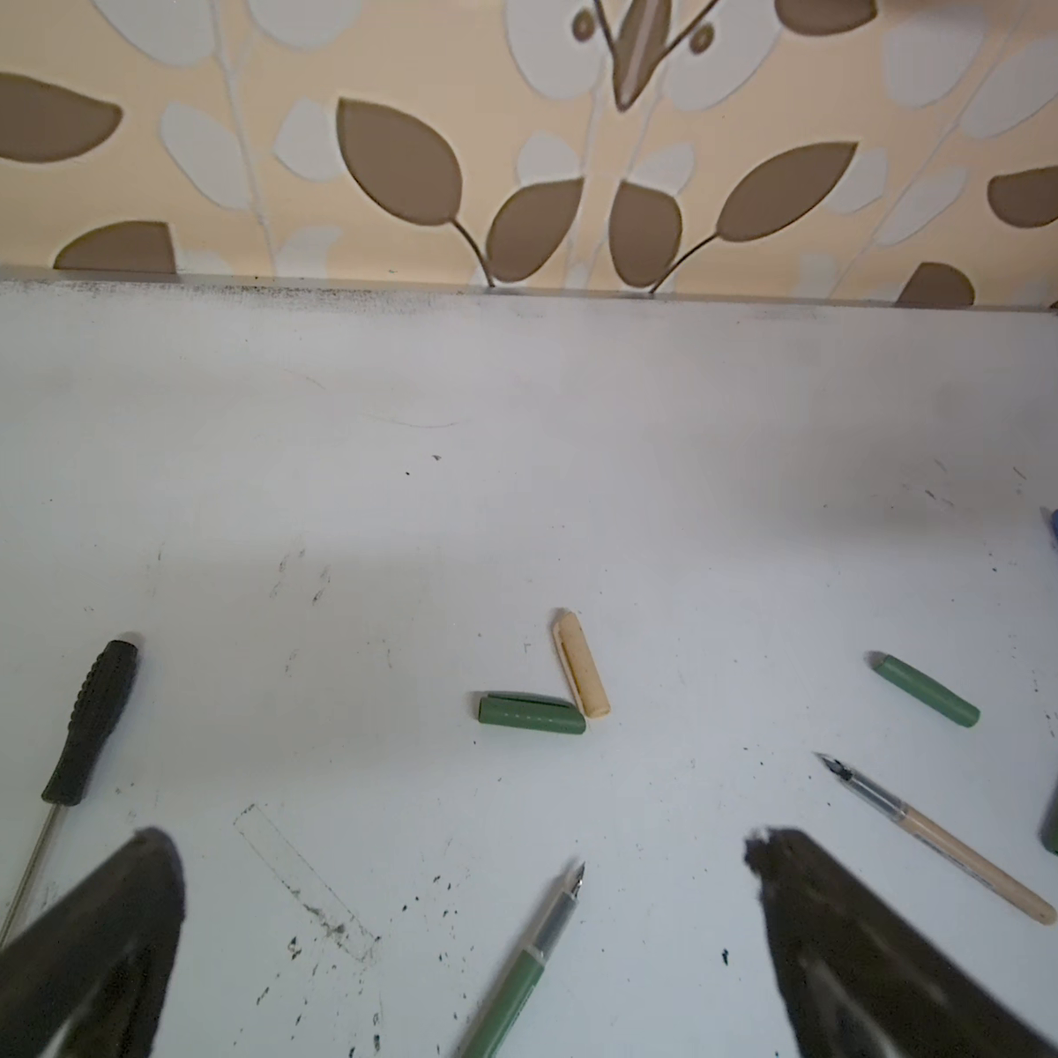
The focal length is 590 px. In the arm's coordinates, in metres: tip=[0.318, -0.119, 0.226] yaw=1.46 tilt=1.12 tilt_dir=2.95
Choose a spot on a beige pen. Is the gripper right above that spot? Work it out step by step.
Beige pen: pixel (895, 809)
Where the gripper would land: (397, 956)
Offset right in the image ~ 0.263 m
Offset up in the image ~ 0.058 m
Image right, in the arm's axes = (cos(yaw), sin(yaw)) = (cos(1.46), sin(1.46)) = (0.111, 0.994)
Image up, in the arm's axes = (-sin(yaw), cos(yaw)) = (-0.994, 0.111)
Move = offset right * image right + offset up * image up = 0.263 * (0.111, 0.994) + 0.058 * (-0.994, 0.111) = (-0.028, 0.268) m
New position = tip + move = (0.318, -0.119) + (-0.028, 0.268) = (0.290, 0.149) m
Distance to move = sqrt((-0.028)**2 + 0.268**2) = 0.269 m
Lined up (within 0.02 m)? 0.269 >= 0.02, so no
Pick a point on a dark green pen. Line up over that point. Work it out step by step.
Dark green pen: pixel (525, 972)
Where the gripper would land: (397, 956)
Offset right in the image ~ 0.055 m
Offset up in the image ~ -0.006 m
Image right, in the arm's axes = (cos(yaw), sin(yaw)) = (cos(1.46), sin(1.46)) = (0.111, 0.994)
Image up, in the arm's axes = (-sin(yaw), cos(yaw)) = (-0.994, 0.111)
Move = offset right * image right + offset up * image up = 0.055 * (0.111, 0.994) + (-0.006) * (-0.994, 0.111) = (0.012, 0.054) m
New position = tip + move = (0.318, -0.119) + (0.012, 0.054) = (0.330, -0.065) m
Distance to move = sqrt(0.012**2 + 0.054**2) = 0.055 m
Lined up before the move (within 0.02 m)? 0.055 >= 0.02, so no
